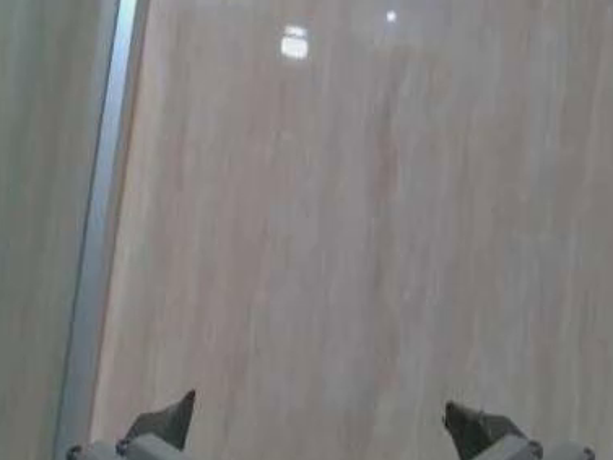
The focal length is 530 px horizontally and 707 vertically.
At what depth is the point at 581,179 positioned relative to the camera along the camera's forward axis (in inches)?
29.30

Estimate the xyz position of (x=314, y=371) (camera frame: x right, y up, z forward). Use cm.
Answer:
(1.1, -14.1, 69.6)

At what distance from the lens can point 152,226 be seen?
0.705 metres

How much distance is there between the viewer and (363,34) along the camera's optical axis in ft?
2.436

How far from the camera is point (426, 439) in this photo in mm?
695

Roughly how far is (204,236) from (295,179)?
13.6 cm

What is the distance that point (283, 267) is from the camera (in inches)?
27.90

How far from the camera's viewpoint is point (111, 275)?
694mm

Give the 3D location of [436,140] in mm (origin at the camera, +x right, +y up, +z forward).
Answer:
(181, 92, 737)

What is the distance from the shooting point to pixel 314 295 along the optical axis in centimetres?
70.7

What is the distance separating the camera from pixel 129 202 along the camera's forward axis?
0.705m

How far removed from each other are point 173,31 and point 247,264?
26.1 cm

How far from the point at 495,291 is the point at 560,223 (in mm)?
120

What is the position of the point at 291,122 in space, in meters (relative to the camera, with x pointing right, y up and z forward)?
(-0.020, 0.110, 0.728)

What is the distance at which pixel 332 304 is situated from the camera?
0.707 meters

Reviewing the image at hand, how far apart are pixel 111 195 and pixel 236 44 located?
0.228 meters

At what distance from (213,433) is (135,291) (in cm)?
17.4

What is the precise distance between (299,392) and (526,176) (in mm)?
386
